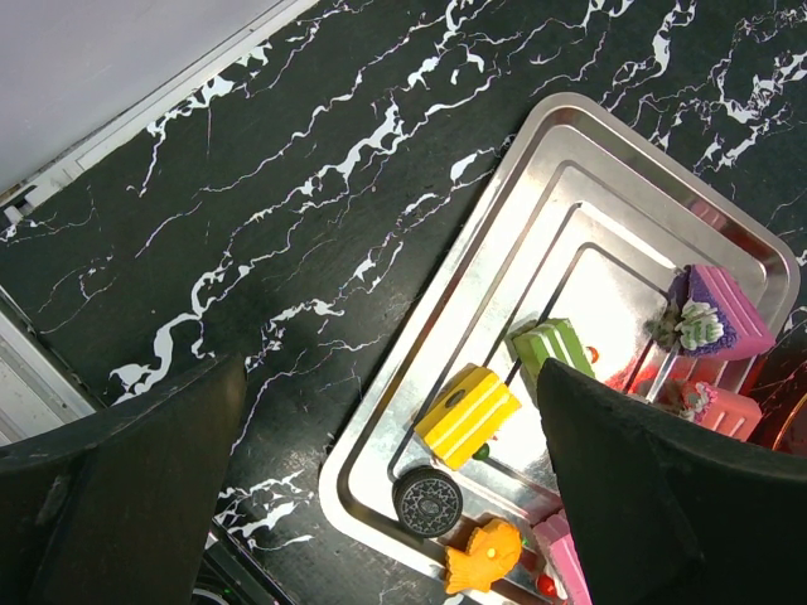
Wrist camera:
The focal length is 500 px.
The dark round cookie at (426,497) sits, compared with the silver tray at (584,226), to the left in the photo.
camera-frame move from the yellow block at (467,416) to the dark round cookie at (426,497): 2.5 cm to the left, 5.6 cm down and 1.0 cm forward
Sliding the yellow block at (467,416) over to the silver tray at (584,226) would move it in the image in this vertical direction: up.
